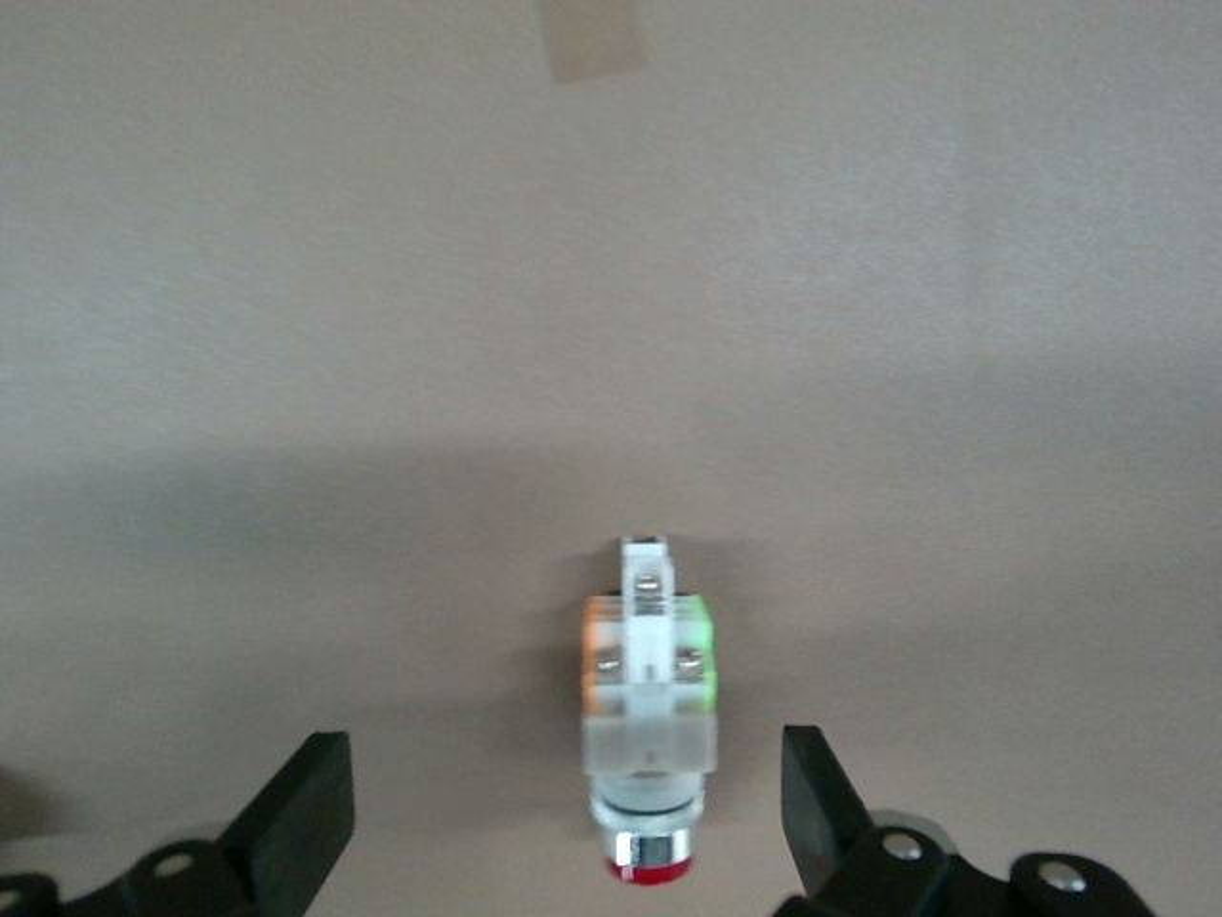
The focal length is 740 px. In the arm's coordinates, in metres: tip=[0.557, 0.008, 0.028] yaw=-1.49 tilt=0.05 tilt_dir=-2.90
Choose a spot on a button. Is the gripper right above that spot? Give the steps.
Button: at (650, 742)
Where the gripper would land: (578, 672)
Error right in the image ≈ 0.018 m
Error up in the image ≈ -0.002 m
Image right, in the arm's axes = (cos(yaw), sin(yaw)) = (cos(-1.49), sin(-1.49)) = (0.081, -0.997)
Image up, in the arm's axes = (-sin(yaw), cos(yaw)) = (0.997, 0.081)
Move = error right × image right + error up × image up = 0.018 × (0.081, -0.997) + (-0.002) × (0.997, 0.081) = (-0.001, -0.018) m
Goal = tip + move = (0.557, 0.008) + (-0.001, -0.018) = (0.556, -0.010) m
Length of the move = √((-0.001)² + (-0.018)²) = 0.018 m
Lined up (within 0.02 m)? 0.018 < 0.02, so yes
